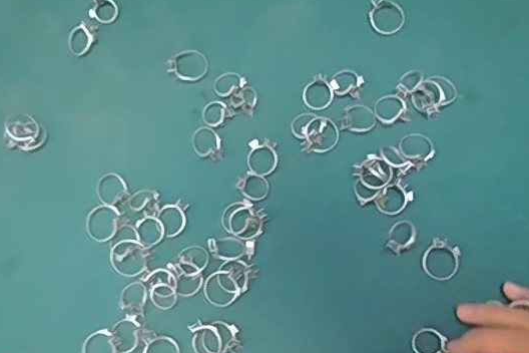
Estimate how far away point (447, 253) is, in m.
0.34
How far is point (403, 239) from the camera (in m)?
0.35
